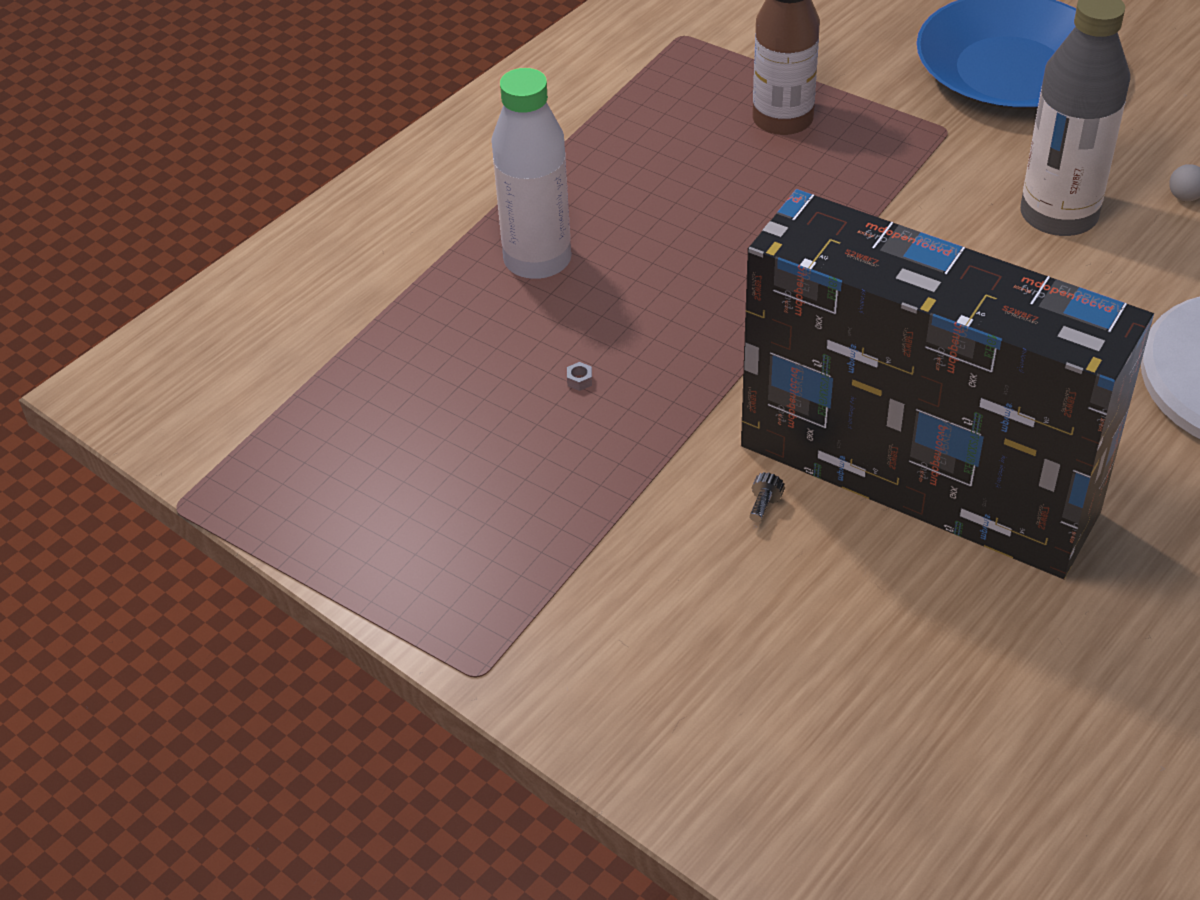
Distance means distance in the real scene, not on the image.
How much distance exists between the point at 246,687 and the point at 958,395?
53.87 inches

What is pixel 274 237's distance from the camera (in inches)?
49.98

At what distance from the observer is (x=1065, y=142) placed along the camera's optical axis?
1.184 m

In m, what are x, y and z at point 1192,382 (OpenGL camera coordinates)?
(0.372, 0.042, -1.117)

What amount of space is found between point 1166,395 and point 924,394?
0.684ft

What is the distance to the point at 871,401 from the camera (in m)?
1.024

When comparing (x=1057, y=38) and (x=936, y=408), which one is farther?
(x=1057, y=38)

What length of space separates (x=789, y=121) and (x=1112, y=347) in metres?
0.448

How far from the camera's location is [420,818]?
79.76 inches

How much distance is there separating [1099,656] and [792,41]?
0.506 m

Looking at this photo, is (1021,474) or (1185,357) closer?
(1021,474)

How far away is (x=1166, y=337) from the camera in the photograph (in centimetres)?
114.5

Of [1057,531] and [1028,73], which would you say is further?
[1028,73]

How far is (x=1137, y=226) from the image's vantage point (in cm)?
124.5

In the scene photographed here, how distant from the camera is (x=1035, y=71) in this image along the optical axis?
53.69 inches

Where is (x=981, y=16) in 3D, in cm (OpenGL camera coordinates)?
(30.0, 34.1, -139.9)

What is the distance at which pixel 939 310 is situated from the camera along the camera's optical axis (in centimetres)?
95.5
